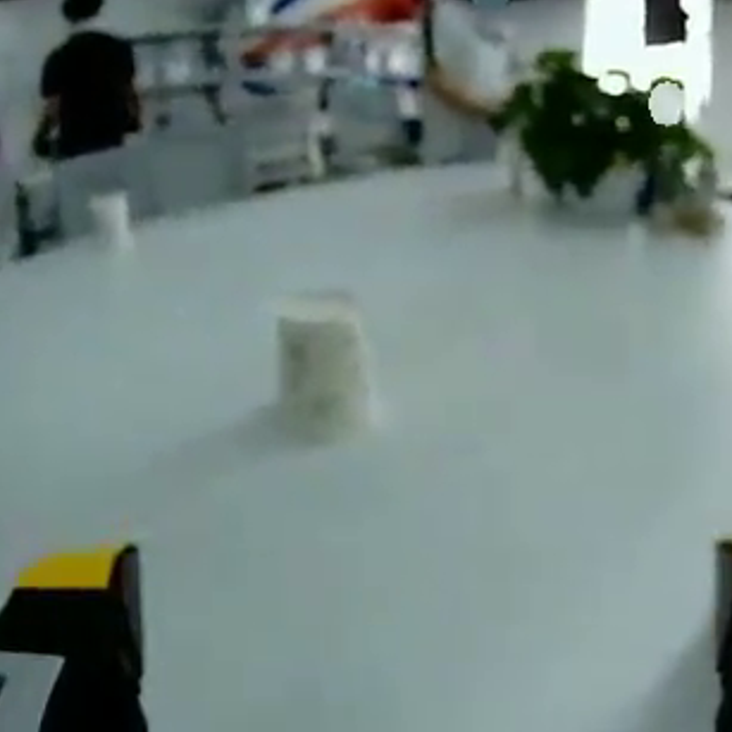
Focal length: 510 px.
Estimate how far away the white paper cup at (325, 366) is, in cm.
32.3
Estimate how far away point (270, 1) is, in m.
4.296
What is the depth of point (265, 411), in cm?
35.0
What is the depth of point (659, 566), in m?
0.221
